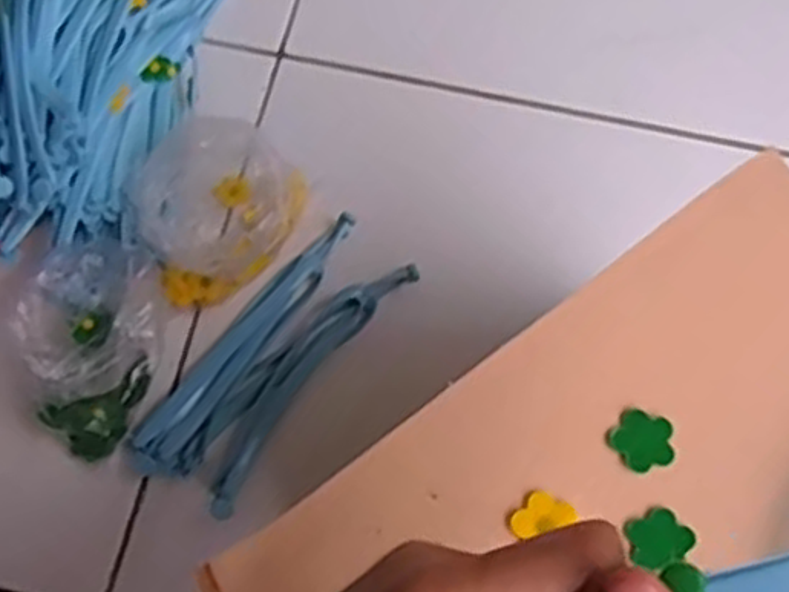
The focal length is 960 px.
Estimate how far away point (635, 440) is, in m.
0.357
